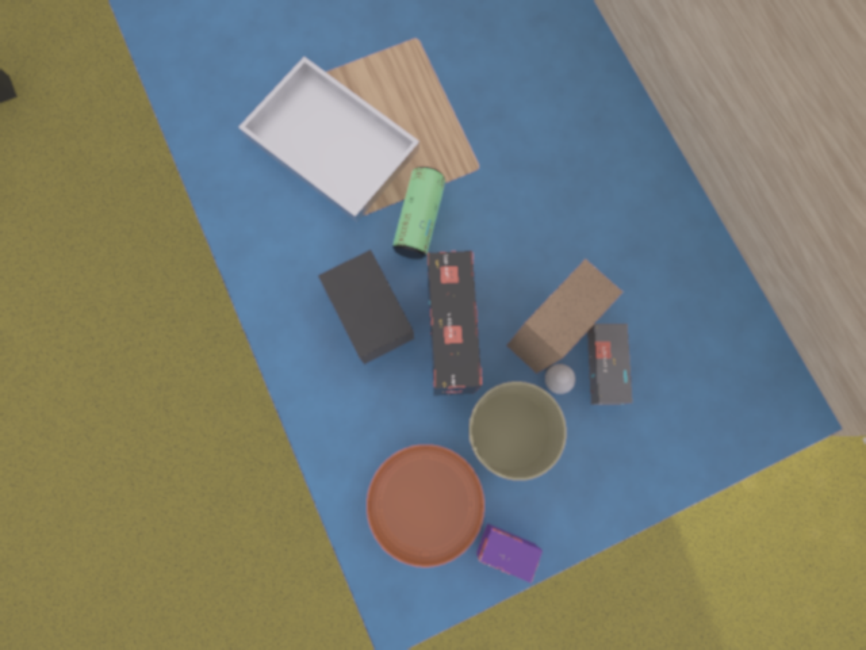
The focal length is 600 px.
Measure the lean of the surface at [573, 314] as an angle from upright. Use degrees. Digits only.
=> 90
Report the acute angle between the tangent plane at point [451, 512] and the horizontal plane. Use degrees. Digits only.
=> 0
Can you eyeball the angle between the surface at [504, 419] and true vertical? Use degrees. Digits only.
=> 90
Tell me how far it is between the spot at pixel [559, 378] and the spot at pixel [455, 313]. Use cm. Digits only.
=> 19.3
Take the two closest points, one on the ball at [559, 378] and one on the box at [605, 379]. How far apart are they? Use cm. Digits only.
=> 2.8
